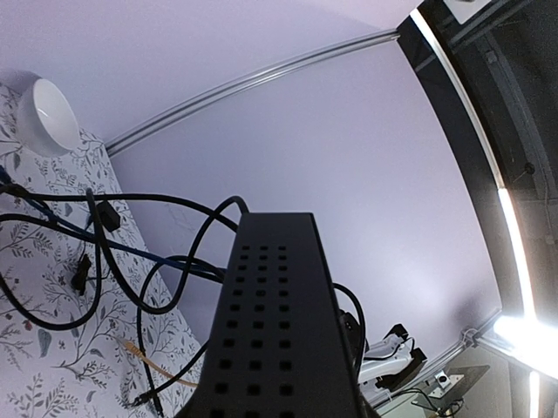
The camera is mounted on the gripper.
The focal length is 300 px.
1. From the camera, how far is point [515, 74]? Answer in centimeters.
approximately 156 cm
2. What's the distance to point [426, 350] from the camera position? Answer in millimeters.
approximately 808 mm
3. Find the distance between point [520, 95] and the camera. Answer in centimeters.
approximately 159 cm
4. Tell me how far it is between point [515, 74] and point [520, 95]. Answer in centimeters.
approximately 16 cm
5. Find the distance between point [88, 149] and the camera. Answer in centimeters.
approximately 54 cm
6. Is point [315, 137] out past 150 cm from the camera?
no
